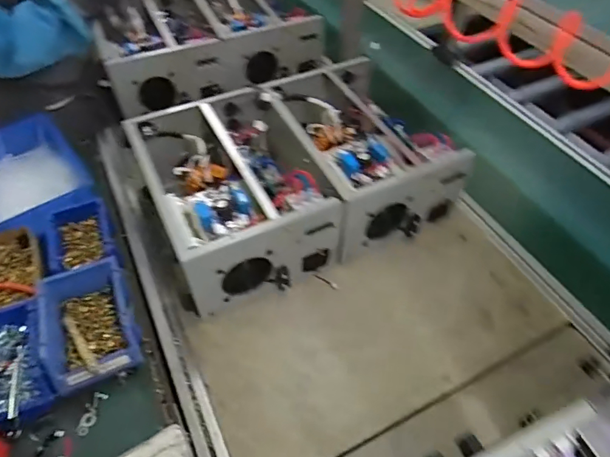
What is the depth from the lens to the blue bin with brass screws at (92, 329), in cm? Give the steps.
Edge pixels: (63, 272), (99, 381)
Physical size parallel to the image plane ≈ 18.1 cm
Size in pixels = √((99 − 63)² + (381 − 272)²) = 115 px
Focal length ≈ 440 px
Depth = focal length × physical size / size in pixels = 440 × 18.1 / 115 = 69.3 cm
